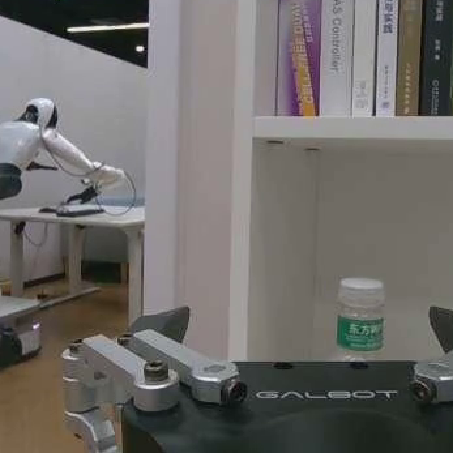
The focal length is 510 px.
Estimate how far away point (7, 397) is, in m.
2.208
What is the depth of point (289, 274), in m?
0.559
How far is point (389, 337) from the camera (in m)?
0.644
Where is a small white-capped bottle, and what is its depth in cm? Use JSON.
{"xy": [359, 316], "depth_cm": 43.5}
